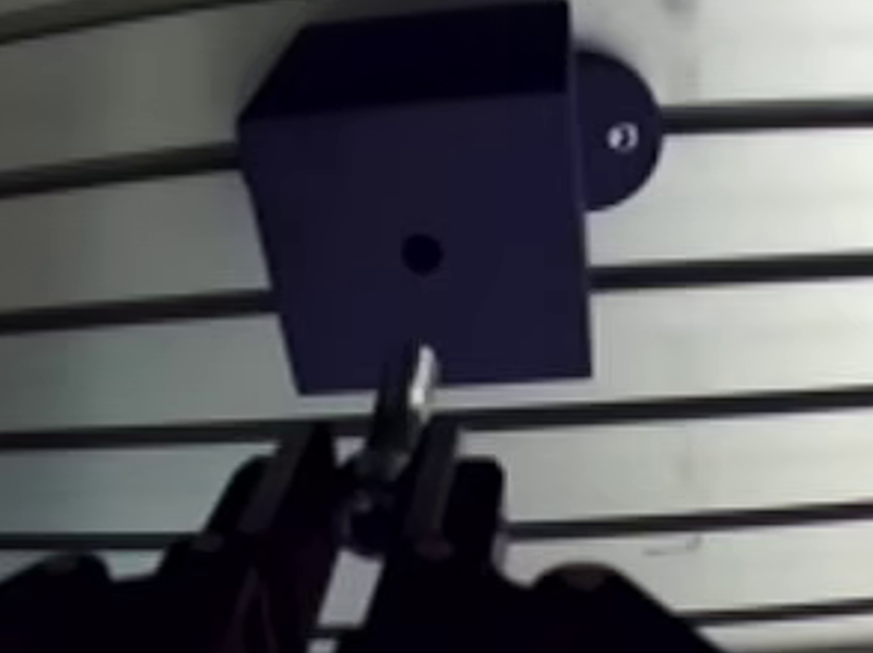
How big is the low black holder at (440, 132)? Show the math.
True size ≈ 9.6 cm
Opposite edges: (436, 12), (476, 381)
Size in the image = √((476 - 436)² + (381 - 12)²) = 371 px
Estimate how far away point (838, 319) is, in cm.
35.0
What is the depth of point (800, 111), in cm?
31.8
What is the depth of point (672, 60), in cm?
30.3
